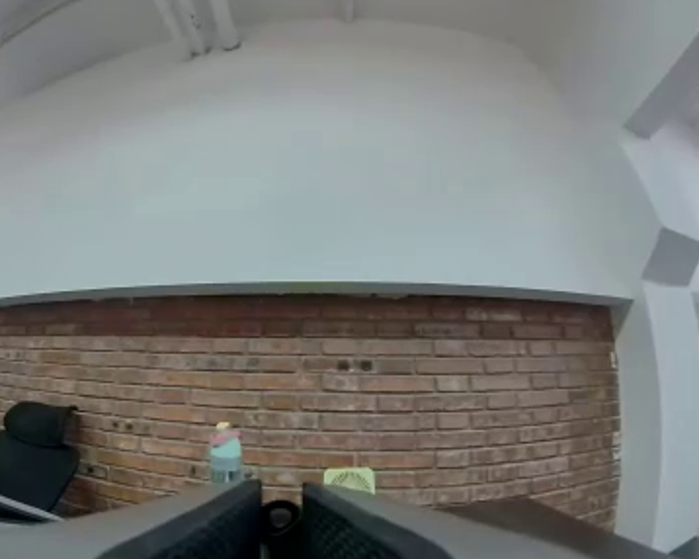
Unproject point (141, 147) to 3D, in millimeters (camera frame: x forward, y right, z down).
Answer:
(1040, -832, -601)

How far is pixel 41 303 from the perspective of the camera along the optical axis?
0.86 metres

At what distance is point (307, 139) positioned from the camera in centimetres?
108.6

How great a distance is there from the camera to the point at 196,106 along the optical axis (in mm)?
1149

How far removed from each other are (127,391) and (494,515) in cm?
125.1

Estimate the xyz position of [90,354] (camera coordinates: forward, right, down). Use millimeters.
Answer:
(813, -957, 242)

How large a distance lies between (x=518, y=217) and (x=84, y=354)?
65.81 inches

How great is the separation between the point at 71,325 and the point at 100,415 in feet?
1.33

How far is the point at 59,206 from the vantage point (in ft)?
2.97

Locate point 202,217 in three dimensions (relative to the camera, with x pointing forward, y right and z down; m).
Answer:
(0.914, -0.479, -0.222)

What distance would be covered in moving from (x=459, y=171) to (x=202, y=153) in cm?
95.0

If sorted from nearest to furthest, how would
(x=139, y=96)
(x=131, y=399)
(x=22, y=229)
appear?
(x=131, y=399) < (x=22, y=229) < (x=139, y=96)

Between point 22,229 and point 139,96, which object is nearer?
point 22,229

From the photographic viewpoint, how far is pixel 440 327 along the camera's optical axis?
98.7 centimetres

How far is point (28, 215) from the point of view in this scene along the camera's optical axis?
0.88 meters

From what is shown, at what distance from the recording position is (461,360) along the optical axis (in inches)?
37.42

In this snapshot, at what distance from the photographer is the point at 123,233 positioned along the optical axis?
2.857ft

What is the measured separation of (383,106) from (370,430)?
1.23 metres

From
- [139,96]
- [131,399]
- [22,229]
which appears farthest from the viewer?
[139,96]

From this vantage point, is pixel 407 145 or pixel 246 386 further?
pixel 407 145

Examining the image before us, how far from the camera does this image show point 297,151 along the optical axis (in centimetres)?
105.8

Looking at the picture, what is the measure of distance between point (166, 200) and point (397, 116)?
3.086 feet
